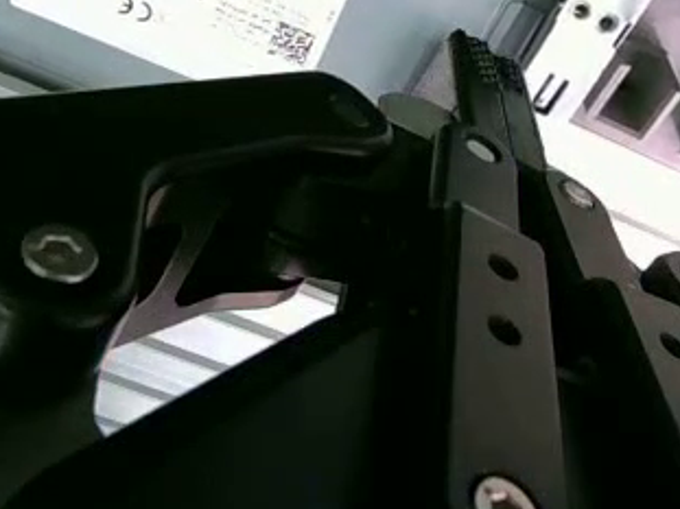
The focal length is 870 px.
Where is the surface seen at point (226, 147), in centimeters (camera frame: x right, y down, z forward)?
(-1.3, -1.2, 10.0)

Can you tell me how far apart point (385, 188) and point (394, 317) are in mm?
27

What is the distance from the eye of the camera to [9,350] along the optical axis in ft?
0.243

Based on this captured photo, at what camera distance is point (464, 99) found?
0.142 metres

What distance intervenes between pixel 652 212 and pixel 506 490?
394 millimetres

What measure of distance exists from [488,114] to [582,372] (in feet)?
0.178

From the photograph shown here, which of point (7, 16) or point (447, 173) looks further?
point (7, 16)

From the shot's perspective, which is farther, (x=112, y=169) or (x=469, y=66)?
(x=469, y=66)

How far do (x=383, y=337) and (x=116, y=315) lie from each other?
2.7 centimetres

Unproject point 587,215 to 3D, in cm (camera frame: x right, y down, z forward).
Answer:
(3.5, -0.6, 12.2)

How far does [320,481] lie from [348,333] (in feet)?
0.065

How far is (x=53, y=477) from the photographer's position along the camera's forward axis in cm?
6.4

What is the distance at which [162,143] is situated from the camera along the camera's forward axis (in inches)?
3.76

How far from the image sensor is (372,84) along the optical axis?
0.733 ft

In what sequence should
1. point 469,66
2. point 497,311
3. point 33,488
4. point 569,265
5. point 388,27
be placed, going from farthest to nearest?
1. point 388,27
2. point 469,66
3. point 569,265
4. point 497,311
5. point 33,488

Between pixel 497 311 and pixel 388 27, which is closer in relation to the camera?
pixel 497 311

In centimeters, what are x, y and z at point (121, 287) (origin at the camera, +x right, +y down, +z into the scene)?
(-1.9, 0.3, 7.8)

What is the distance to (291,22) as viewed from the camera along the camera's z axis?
215 millimetres

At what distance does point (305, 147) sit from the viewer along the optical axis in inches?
4.20

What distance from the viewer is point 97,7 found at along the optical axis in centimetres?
21.8

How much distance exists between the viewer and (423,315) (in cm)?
9.0

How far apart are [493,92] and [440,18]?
0.070 meters

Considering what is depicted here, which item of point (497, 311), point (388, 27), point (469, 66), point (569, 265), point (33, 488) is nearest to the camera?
point (33, 488)
